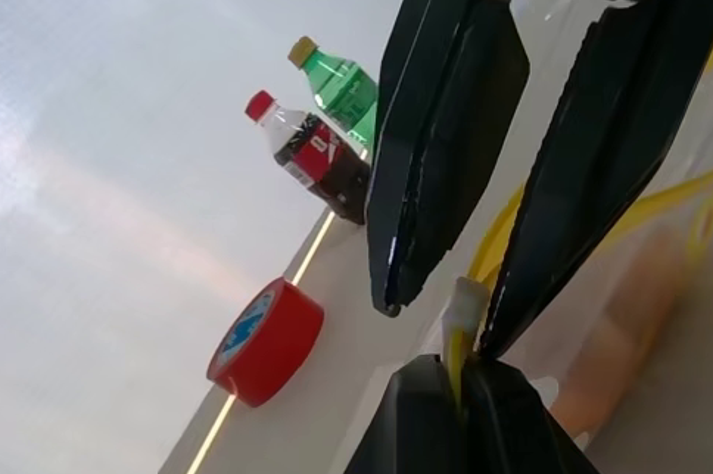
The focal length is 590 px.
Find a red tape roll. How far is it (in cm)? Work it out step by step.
Location: (270, 340)
Edge pixels: (232, 392), (303, 294)
Size in the image = sqrt((303 - 232)^2 + (392 - 294)^2) = 121 px
True size: about 10.2 cm
Depth = focal length * true size / size in the image = 590 * 10.2 / 121 = 49.7 cm
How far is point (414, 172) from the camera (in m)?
0.10
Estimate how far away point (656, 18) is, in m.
0.08
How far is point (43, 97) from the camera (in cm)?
76.1
